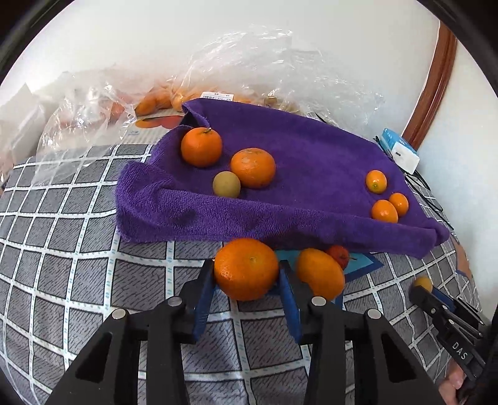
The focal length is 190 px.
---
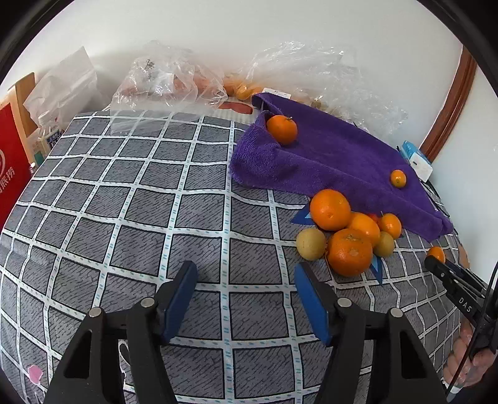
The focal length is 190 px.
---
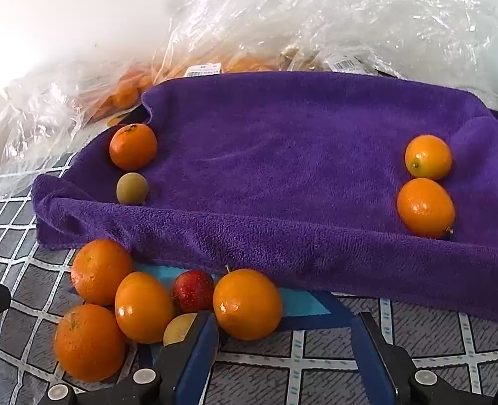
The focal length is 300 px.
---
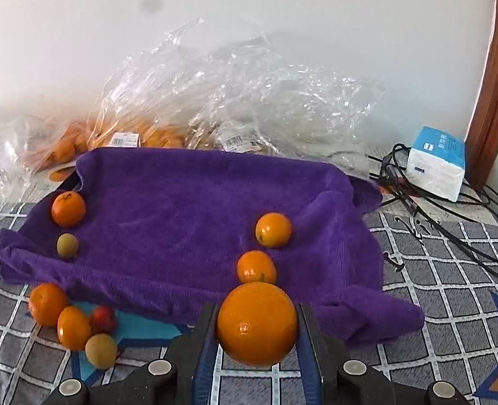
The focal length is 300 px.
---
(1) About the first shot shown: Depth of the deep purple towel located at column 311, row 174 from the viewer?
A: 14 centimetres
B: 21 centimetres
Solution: B: 21 centimetres
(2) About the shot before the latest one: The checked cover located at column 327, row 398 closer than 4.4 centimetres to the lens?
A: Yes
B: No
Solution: B: No
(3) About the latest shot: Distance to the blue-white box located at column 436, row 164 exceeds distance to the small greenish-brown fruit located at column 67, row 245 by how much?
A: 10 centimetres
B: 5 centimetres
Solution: A: 10 centimetres
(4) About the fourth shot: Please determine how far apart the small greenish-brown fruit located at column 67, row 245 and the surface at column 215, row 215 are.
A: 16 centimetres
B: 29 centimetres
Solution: A: 16 centimetres
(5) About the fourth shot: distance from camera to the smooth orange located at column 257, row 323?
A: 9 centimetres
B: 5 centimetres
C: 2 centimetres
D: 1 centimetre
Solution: A: 9 centimetres
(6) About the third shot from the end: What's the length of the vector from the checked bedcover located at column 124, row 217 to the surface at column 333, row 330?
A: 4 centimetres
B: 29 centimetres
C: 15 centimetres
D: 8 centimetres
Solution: C: 15 centimetres
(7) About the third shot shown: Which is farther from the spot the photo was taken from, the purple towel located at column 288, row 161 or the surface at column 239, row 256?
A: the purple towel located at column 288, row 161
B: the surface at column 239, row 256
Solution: A: the purple towel located at column 288, row 161
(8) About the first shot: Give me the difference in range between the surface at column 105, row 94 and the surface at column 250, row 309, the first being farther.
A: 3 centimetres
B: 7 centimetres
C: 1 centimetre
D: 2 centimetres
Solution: B: 7 centimetres
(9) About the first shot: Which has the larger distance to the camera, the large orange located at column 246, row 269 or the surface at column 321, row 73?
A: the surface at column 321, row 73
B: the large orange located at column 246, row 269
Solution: A: the surface at column 321, row 73
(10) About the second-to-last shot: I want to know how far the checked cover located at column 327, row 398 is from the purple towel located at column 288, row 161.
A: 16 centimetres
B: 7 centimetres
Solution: A: 16 centimetres
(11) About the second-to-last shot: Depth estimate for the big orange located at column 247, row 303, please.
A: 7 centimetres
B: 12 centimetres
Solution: B: 12 centimetres
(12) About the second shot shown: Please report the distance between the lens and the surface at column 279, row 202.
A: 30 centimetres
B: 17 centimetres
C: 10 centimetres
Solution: B: 17 centimetres
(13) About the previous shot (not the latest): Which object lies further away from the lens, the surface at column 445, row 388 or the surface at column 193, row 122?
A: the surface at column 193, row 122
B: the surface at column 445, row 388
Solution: A: the surface at column 193, row 122
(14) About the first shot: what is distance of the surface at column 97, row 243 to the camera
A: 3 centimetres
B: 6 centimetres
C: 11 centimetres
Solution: C: 11 centimetres
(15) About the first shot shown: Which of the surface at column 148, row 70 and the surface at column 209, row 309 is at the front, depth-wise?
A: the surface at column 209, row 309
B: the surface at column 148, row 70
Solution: A: the surface at column 209, row 309
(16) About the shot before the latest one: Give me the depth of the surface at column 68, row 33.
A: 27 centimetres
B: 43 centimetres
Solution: B: 43 centimetres
